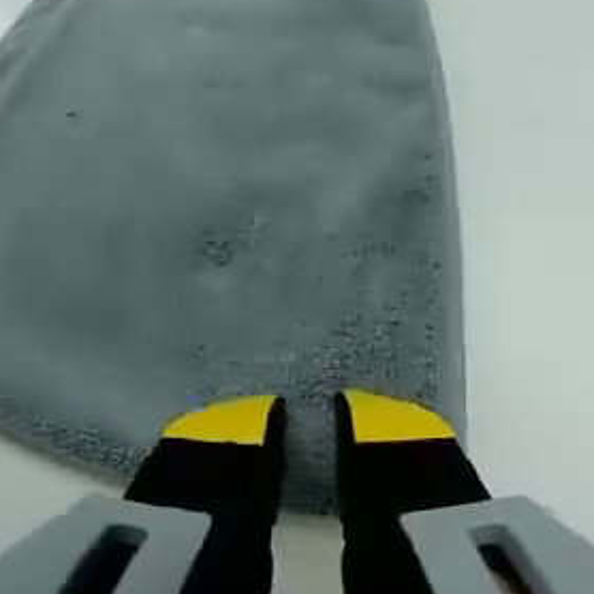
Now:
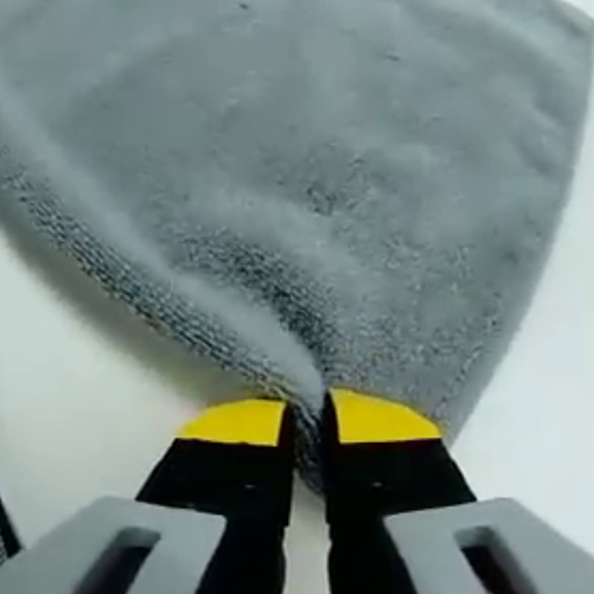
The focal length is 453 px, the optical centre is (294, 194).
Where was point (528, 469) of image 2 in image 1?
hidden
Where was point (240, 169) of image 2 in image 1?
[70, 292]
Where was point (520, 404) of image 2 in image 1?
hidden
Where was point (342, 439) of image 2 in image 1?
on the gripper
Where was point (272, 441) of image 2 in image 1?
on the gripper
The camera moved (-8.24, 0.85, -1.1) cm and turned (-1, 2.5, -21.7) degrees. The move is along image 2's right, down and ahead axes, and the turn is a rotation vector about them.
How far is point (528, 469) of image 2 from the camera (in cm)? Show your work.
In image 1: hidden, so can't triangulate
Depth ≈ 11.2 cm
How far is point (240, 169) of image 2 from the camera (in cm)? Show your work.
In image 1: (70, 292)
Lens distortion: too large to triangulate
Depth ≈ 16.6 cm
